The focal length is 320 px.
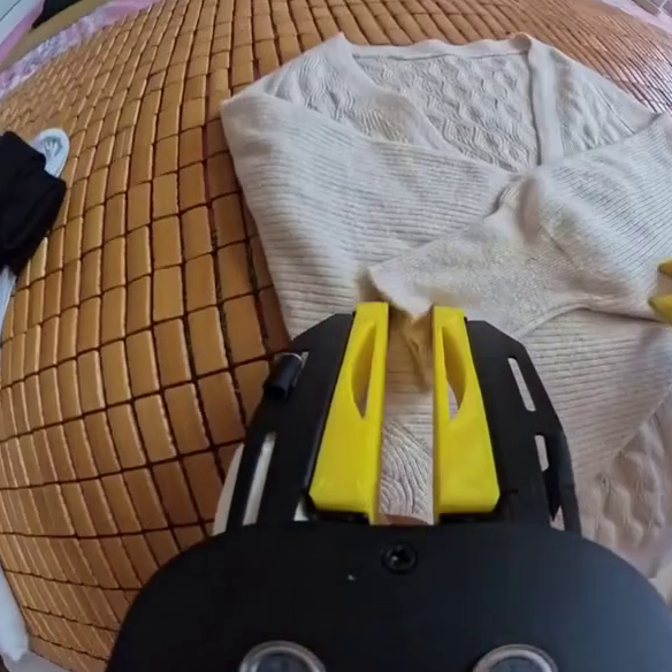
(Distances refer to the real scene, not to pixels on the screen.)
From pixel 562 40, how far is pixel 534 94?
0.208 meters

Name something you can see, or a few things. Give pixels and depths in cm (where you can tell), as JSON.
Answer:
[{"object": "beige cardigan", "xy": [455, 121], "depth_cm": 21.0}, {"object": "bamboo mat", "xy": [143, 121]}]

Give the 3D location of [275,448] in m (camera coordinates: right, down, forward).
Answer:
(-0.015, 0.027, 0.077)

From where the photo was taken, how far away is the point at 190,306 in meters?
0.196

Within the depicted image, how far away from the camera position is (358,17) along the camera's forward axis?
10.13 inches

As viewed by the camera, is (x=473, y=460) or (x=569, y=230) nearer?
(x=473, y=460)

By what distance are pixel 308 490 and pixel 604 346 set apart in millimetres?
195

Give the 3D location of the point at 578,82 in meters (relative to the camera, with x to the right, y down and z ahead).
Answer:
(0.250, -0.280, 0.215)

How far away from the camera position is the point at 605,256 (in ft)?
0.539

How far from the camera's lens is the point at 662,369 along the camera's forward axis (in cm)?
14.6

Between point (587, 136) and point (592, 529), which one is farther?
point (587, 136)

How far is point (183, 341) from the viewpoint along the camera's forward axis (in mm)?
191

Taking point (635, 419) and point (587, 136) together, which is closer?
point (635, 419)

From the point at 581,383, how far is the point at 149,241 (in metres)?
0.298

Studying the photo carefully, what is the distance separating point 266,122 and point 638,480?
34.7 cm

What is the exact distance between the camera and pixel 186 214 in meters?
0.212

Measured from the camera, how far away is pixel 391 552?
0.051 m

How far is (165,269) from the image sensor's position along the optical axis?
203 millimetres
